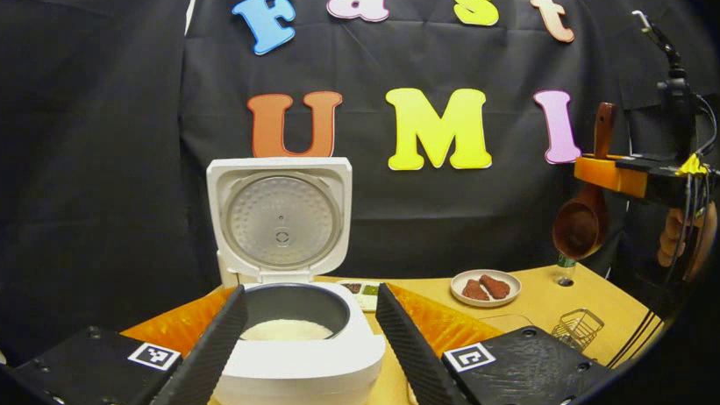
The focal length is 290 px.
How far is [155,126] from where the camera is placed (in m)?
0.67

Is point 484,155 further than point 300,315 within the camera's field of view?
Yes

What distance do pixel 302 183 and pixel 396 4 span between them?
2.753 ft

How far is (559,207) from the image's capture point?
2.618ft

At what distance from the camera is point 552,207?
803mm

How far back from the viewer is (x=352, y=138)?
2.707 feet

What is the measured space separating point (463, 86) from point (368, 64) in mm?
318

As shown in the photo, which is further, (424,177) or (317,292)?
(424,177)

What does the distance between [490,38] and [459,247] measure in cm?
81.6

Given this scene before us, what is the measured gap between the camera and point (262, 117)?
81.6 cm

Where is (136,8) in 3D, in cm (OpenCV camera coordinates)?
(-69.5, -68.3, 45.1)

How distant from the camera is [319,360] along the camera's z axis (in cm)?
24.0

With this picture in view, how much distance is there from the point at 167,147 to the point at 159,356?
2.918ft

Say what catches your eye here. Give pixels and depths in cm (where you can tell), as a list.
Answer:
- dark wooden spoon (581, 225)
- wire holder (578, 326)
- white rice cooker (301, 373): 21.8 cm
- small dish (364, 293): 70.6 cm

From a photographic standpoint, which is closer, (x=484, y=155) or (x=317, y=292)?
(x=317, y=292)

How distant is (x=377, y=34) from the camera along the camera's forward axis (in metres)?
0.77

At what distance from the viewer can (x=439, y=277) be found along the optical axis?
89.6 cm

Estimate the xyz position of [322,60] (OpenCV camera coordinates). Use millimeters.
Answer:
(-111, -516, 791)
